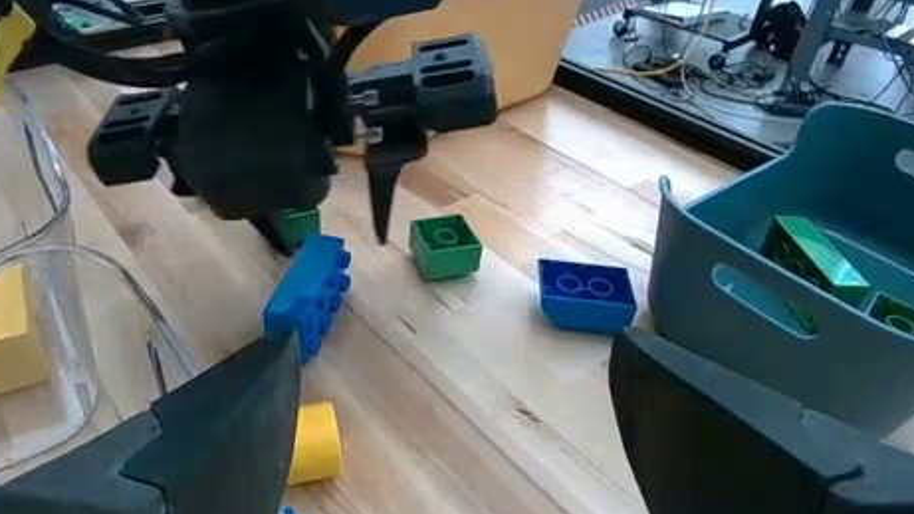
In a left-right mirrored copy of the photo, which side of the green block located at <445, 243> is the blue block located at <585, 290> on, right or left?
=> Left.
Listing them right to left as the camera sees them, which should I name first, the green block located at <445, 243> or the blue block located at <585, 290>?
=> The blue block.
